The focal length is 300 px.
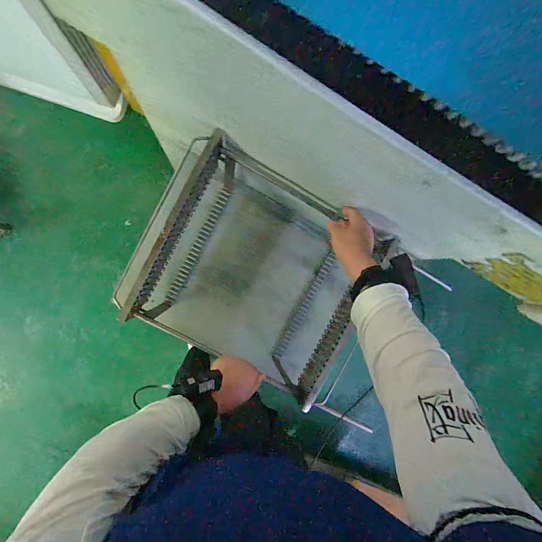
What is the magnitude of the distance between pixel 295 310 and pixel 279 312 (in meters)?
0.045

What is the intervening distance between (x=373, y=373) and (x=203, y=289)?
1.763 ft

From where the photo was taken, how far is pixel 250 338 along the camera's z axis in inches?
33.73

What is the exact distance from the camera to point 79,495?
0.267 meters

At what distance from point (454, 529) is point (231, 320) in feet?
2.256

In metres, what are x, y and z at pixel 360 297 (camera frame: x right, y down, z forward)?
(0.138, 0.042, 0.470)

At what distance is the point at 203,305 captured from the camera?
2.707 feet

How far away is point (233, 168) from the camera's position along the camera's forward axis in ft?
2.583

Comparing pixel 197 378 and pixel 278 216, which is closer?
pixel 197 378

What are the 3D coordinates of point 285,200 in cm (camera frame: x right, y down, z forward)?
(3.8, -19.0, 83.5)

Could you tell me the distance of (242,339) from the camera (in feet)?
2.801

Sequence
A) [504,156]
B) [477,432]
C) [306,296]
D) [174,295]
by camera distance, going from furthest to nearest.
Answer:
1. [306,296]
2. [174,295]
3. [504,156]
4. [477,432]

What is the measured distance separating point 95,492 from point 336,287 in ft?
2.293

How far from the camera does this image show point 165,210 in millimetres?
559

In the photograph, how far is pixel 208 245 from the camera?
2.685ft

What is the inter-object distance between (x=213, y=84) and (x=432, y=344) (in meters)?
0.588

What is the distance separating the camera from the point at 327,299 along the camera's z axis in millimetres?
852

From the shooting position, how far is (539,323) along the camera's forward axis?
0.613 metres

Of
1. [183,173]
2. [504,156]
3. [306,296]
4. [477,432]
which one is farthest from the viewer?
[306,296]

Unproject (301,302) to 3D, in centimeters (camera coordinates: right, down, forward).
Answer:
(8.7, 9.1, 86.6)

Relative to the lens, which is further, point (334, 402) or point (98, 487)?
point (334, 402)

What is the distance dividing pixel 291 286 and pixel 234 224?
9.49 inches

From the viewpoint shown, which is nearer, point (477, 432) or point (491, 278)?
point (477, 432)
